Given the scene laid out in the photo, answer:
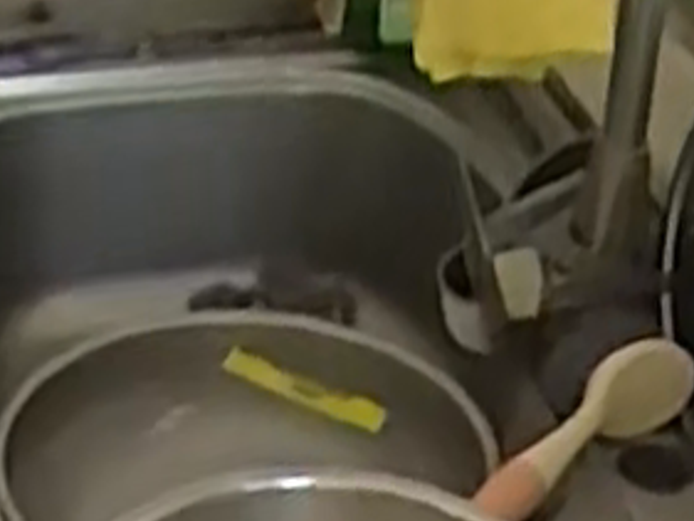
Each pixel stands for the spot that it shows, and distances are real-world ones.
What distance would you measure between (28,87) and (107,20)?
9.4 cm

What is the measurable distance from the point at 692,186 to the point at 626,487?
0.550ft

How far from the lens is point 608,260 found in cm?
95.7

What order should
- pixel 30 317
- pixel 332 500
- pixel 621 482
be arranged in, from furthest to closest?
pixel 30 317
pixel 621 482
pixel 332 500

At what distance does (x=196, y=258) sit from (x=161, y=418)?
23.1 cm

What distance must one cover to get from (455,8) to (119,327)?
0.38 m

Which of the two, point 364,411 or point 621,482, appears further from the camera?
point 364,411

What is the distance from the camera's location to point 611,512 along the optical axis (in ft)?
3.01

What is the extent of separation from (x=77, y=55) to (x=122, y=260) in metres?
0.15

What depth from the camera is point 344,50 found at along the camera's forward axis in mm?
1273

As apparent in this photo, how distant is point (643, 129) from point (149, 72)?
0.47 meters

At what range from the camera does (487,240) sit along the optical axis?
981 mm

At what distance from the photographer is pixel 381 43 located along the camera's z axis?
4.137ft

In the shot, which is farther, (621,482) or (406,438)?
(406,438)

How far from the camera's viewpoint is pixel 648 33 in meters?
0.88

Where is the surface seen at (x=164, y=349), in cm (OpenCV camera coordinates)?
(-11.8, 5.7, 112.4)

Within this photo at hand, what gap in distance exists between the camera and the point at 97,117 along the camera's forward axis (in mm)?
1243

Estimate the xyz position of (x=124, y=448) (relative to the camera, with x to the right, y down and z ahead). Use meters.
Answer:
(-0.141, 0.119, 1.100)

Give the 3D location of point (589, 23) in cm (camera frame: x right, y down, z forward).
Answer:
(11.8, -11.5, 86.1)

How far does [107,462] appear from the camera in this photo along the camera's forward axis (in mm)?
1105

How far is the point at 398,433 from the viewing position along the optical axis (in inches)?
45.99

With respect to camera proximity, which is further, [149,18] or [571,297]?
[149,18]

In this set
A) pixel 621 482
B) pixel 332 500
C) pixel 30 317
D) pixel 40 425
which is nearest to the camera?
pixel 332 500
